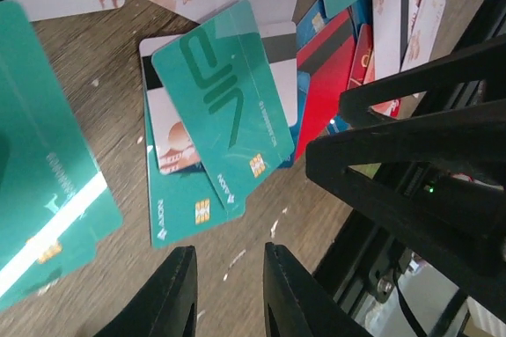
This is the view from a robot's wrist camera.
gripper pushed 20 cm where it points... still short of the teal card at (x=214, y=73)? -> No
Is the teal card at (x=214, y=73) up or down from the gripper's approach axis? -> Up
